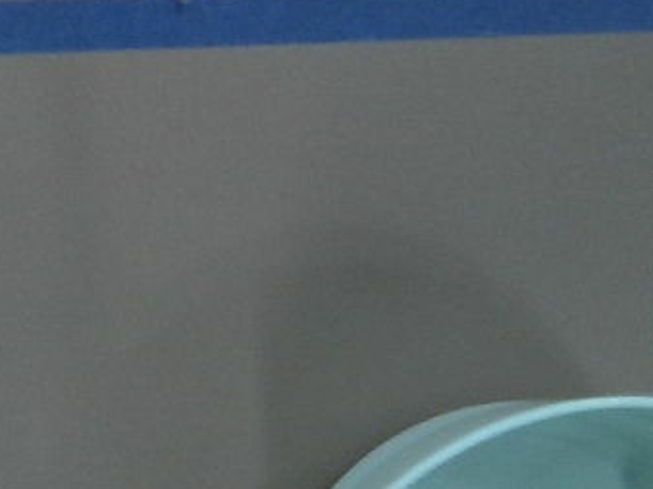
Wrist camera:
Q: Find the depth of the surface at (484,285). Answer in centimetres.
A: 19.0
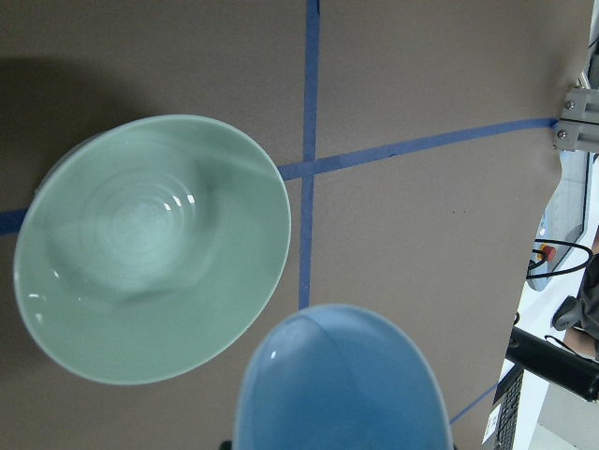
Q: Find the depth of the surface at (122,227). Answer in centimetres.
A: 20.5
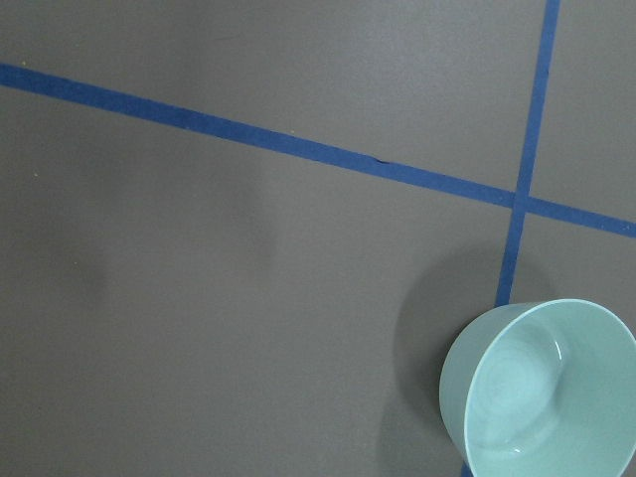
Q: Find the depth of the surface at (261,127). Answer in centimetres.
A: 24.1
